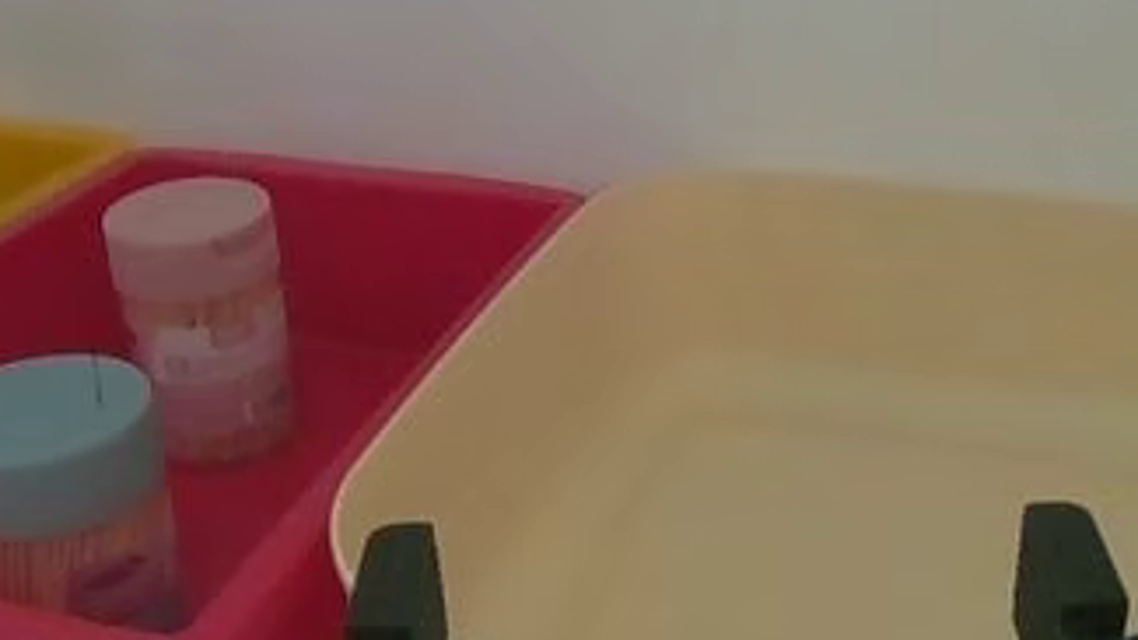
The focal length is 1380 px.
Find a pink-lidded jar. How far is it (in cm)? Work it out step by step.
Location: (190, 243)
Edges: (179, 179), (235, 457)
Size in pixels = sqrt((235 - 179)^2 + (457 - 179)^2) = 284 px
Real size ≈ 8.9 cm
Distance from the camera = focal length * real size / size in pixels = 1380 * 8.9 / 284 = 43.2 cm
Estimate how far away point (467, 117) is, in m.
0.491
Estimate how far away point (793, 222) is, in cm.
46.1
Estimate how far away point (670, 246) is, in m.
0.461
